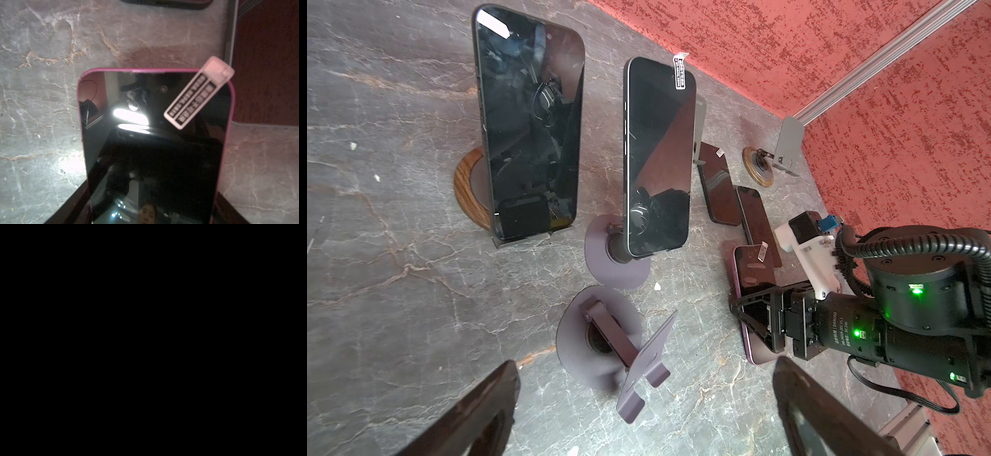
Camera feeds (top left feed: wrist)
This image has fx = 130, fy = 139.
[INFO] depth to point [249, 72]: 3.4 inches.
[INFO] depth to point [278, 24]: 3.3 inches.
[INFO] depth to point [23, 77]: 3.4 inches.
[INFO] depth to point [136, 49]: 3.5 inches.
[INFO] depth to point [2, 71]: 3.4 inches.
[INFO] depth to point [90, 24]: 3.4 inches.
